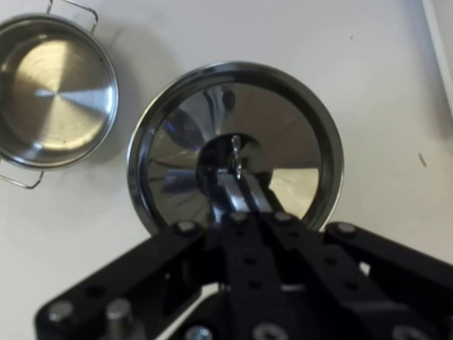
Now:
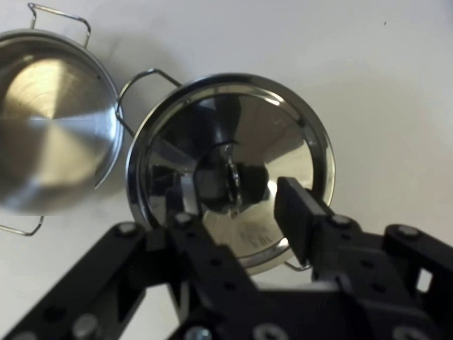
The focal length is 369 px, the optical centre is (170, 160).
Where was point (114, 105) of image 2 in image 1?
[112, 85]
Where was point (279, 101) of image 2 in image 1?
moved
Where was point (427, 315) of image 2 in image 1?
on the gripper
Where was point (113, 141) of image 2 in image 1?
[108, 116]
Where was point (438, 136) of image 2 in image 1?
[386, 139]
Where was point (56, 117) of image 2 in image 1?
[60, 91]
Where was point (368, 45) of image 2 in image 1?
[334, 54]
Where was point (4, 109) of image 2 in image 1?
[16, 80]
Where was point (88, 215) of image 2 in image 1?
[81, 178]
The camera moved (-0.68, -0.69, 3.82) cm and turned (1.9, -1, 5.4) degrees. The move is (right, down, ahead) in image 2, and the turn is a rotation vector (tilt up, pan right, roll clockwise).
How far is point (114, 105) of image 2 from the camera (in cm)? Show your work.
In image 1: (112, 85)
Lens distortion: small
With the camera's turn undone = (112, 85) rotated by (-1.9, 1, -5.4) degrees = (113, 103)
Disparity in y = 103 - 105 = -2 px, too small to triangulate
Estimated depth ≈ 21.2 cm
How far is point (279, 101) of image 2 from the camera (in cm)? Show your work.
In image 1: it moved, so can't triangulate
Estimated depth ≈ 17.8 cm
